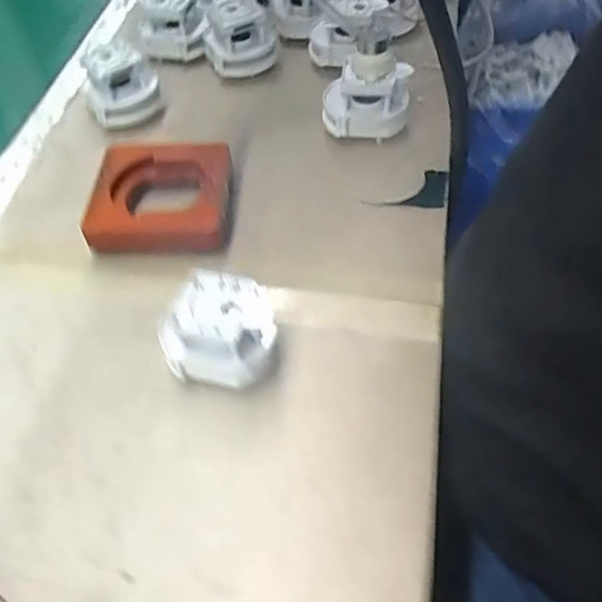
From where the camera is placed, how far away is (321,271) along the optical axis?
0.422 m

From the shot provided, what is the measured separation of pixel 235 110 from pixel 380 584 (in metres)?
0.440

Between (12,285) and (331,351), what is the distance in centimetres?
23.2

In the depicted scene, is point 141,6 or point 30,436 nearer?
point 30,436

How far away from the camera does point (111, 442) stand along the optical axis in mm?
334

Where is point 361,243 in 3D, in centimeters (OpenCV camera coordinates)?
(4.5, -4.0, 44.1)

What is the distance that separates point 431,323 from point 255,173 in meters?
0.211

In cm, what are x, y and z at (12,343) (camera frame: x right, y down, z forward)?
(-19.5, 3.0, 37.7)

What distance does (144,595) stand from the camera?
268 millimetres

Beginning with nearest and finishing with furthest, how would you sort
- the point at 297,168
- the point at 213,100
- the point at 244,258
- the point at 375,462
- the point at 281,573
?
the point at 281,573 < the point at 375,462 < the point at 244,258 < the point at 297,168 < the point at 213,100

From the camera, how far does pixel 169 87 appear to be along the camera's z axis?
58.3 centimetres

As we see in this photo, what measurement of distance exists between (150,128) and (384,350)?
1.022 feet

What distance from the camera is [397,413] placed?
1.128 feet

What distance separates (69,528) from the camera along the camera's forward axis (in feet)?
0.970

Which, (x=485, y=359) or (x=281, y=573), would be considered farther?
(x=485, y=359)

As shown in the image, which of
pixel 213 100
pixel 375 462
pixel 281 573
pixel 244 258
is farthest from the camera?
pixel 213 100

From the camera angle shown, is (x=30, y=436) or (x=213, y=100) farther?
(x=213, y=100)

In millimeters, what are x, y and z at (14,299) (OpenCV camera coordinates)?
(-202, 1, 399)

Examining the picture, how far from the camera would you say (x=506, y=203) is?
0.347 metres

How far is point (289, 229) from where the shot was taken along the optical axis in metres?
0.449

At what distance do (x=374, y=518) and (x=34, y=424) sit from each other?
21.4 cm

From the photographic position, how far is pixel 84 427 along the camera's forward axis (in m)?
0.340

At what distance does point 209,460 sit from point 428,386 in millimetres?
143
